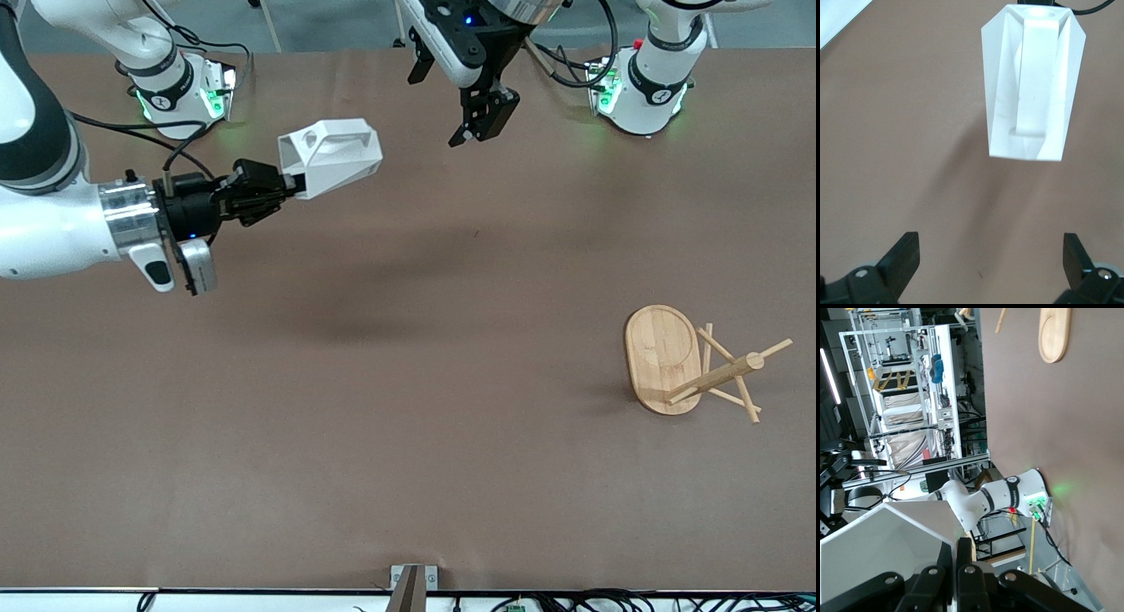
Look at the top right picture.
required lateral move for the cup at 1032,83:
right
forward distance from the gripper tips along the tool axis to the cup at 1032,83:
8.9 cm
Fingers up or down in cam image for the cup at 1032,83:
up
